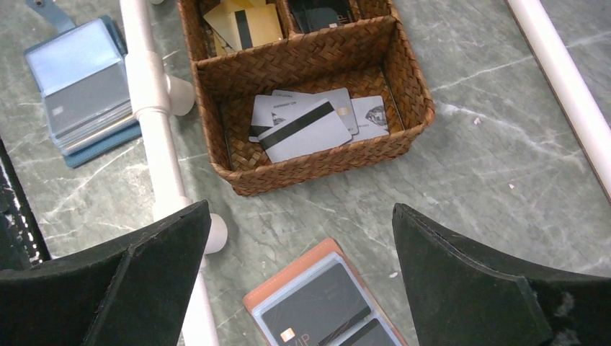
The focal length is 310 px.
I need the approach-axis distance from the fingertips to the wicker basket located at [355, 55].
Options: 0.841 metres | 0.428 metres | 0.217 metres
0.217 metres
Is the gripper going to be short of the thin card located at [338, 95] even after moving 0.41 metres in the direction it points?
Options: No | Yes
No
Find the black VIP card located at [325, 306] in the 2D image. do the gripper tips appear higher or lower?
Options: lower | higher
higher
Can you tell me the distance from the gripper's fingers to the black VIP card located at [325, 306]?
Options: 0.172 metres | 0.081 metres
0.172 metres
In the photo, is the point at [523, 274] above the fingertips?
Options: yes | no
no
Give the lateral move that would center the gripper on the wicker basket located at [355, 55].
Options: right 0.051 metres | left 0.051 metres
right 0.051 metres
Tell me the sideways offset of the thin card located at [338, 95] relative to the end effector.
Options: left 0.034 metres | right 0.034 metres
right 0.034 metres
